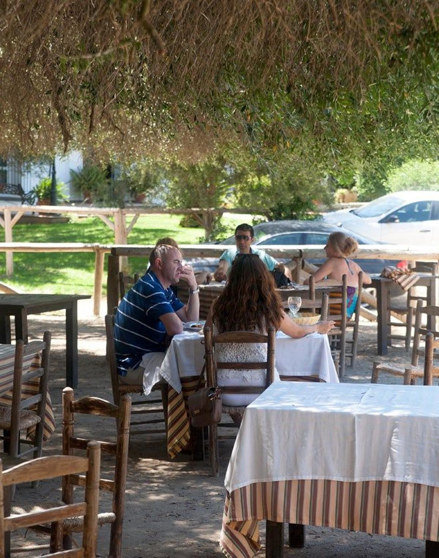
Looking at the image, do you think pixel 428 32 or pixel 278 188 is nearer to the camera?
pixel 428 32

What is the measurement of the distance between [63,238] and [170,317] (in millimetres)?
28250

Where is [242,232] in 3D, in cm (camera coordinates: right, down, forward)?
(24, -49, 1429)

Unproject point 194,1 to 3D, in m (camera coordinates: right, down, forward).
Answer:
(-0.16, -1.79, 8.82)

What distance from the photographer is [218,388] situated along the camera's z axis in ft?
27.7

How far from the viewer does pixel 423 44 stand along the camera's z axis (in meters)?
8.46

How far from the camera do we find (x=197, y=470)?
361 inches

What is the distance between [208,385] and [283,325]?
813 mm

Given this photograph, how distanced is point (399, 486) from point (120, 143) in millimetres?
12387

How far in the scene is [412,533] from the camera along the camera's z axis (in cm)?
540

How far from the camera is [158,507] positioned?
8.03 metres

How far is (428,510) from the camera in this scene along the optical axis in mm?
5383

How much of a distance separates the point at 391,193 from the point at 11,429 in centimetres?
2576

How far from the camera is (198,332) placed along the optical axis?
9.82 meters

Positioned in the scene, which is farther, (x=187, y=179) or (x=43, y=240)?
(x=43, y=240)

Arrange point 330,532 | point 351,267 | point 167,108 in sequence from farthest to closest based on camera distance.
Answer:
point 351,267, point 167,108, point 330,532

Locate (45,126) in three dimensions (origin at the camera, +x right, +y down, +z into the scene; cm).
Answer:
(-197, -172, 1554)

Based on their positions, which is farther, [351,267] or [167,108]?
[351,267]

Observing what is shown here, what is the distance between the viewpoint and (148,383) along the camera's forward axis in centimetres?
960

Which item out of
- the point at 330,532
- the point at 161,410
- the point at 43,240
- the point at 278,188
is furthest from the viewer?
the point at 43,240

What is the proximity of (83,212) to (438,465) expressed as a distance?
21.6m

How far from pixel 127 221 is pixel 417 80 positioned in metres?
35.1

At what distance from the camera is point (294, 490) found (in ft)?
18.4
